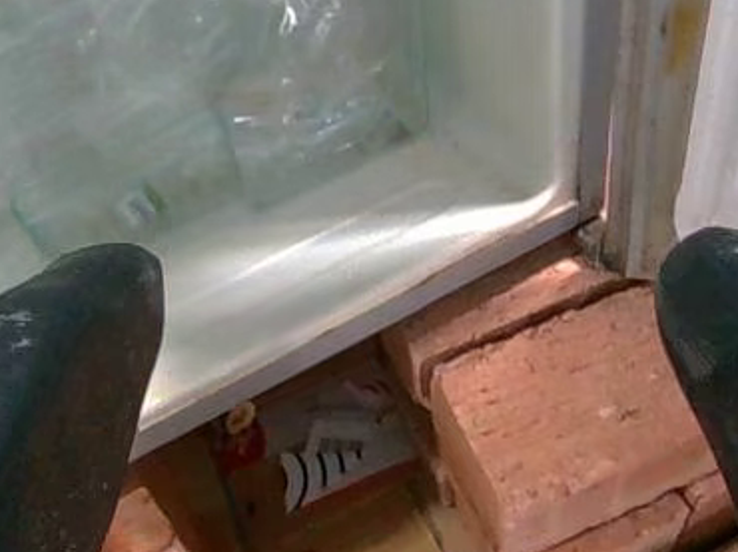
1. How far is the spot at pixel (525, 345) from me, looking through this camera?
42.9 cm
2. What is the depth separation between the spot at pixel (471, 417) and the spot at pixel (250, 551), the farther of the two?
16.3 cm
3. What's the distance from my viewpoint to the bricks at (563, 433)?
39.8 cm
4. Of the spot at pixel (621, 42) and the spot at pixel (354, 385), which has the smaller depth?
the spot at pixel (621, 42)
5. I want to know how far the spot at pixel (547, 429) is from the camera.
40.0 cm
